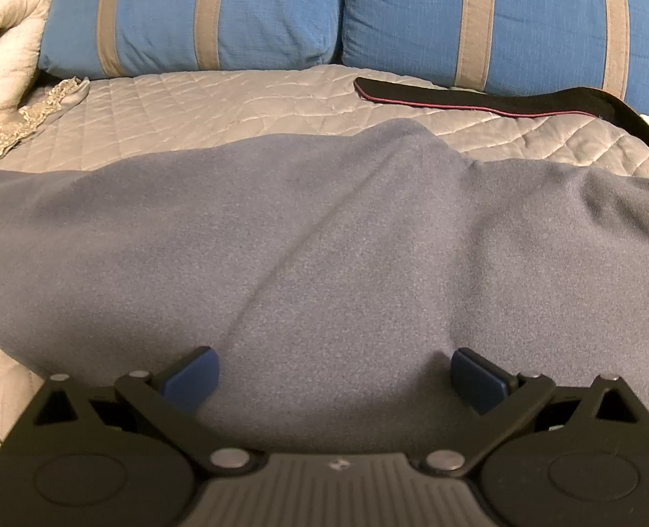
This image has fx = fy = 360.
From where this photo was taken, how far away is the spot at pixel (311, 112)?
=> 36.7 centimetres.
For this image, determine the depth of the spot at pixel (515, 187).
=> 21.9 centimetres.
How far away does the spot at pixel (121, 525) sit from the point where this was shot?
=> 3.6 centimetres.
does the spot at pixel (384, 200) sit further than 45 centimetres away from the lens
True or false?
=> False.
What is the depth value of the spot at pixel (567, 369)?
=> 13.8 centimetres.
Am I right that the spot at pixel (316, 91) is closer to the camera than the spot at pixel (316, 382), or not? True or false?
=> False.
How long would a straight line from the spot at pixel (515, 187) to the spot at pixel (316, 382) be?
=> 18.0 centimetres.
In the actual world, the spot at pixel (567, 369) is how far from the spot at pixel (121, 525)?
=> 17.4 centimetres.
